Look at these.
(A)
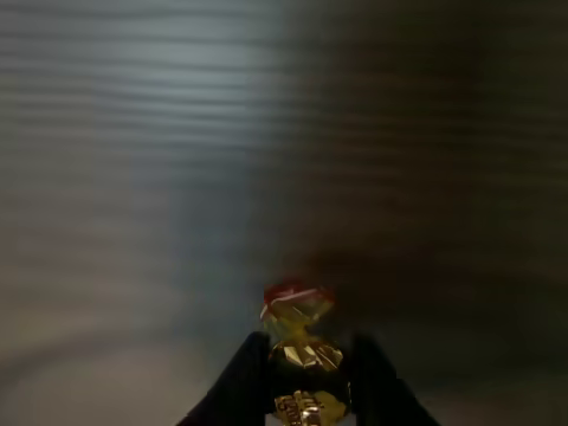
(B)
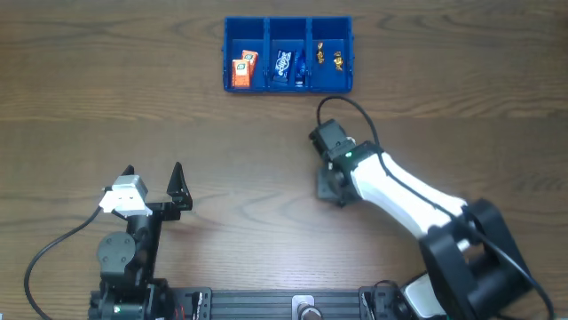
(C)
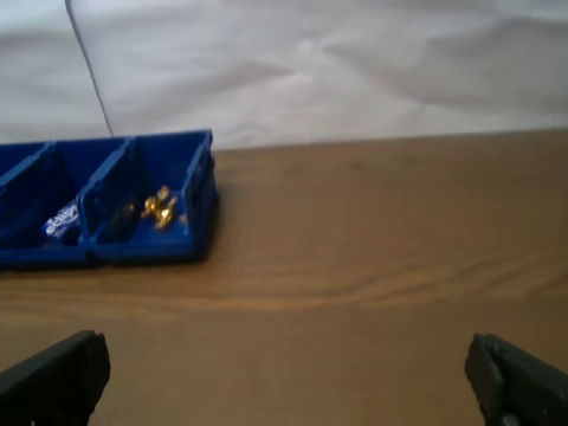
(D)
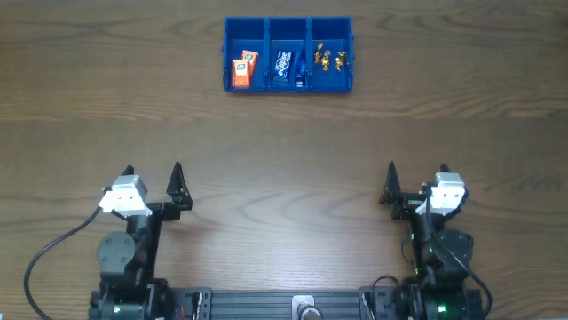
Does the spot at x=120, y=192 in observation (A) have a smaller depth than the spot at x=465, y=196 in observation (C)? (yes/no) Yes
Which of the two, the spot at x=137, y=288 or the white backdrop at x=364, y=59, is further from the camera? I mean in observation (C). The white backdrop at x=364, y=59
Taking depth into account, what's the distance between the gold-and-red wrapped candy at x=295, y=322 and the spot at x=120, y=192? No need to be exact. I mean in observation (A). About 5 cm
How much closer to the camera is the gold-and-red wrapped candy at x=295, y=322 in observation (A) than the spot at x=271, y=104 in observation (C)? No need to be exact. 48 cm
